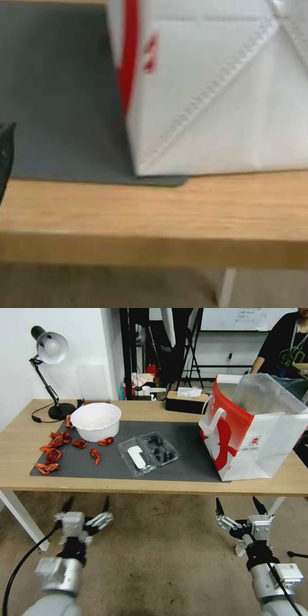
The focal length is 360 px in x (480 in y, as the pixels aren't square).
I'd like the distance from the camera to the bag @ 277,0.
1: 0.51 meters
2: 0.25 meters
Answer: 2
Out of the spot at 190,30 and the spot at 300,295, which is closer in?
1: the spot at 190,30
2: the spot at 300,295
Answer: 1
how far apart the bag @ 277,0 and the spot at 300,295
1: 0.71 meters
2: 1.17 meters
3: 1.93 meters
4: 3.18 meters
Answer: 2
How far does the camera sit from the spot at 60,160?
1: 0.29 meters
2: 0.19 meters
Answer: 1
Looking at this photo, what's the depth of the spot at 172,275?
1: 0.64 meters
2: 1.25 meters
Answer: 2
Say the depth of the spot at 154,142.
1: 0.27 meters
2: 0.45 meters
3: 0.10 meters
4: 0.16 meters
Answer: 1
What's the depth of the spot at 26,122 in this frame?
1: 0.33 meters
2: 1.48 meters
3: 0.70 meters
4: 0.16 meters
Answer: 1
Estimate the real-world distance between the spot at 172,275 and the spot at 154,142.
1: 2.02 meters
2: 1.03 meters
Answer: 2
